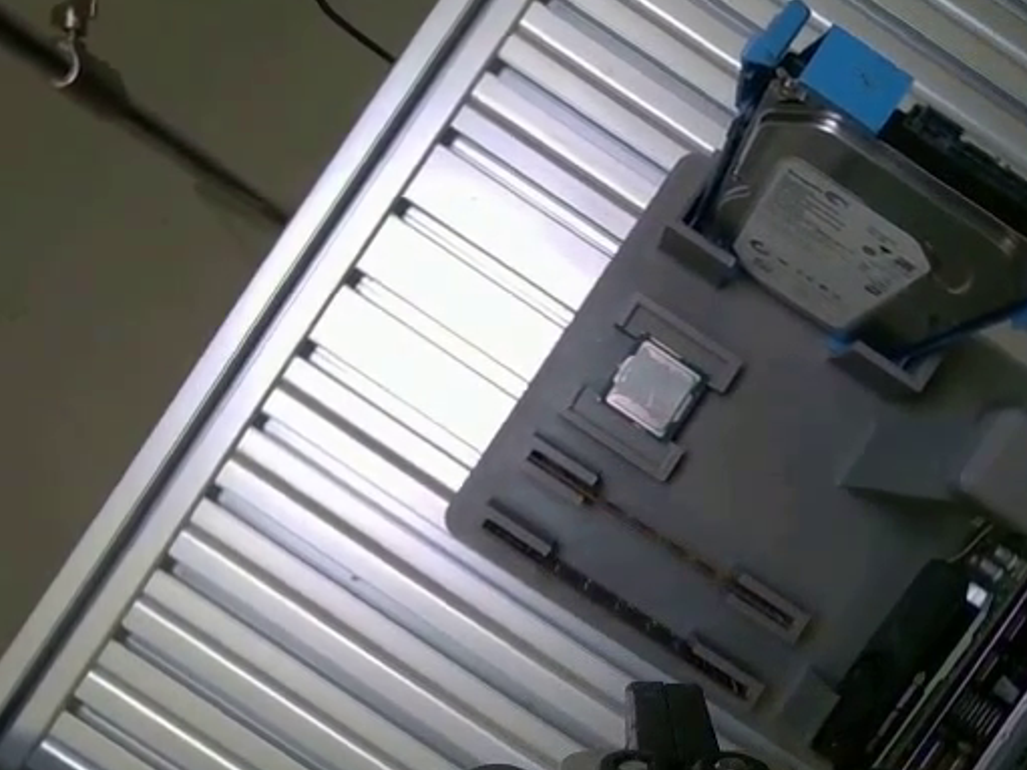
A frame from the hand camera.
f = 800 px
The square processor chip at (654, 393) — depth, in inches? Estimated at 13.6 in.
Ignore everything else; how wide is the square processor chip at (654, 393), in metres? It measures about 0.036 m.
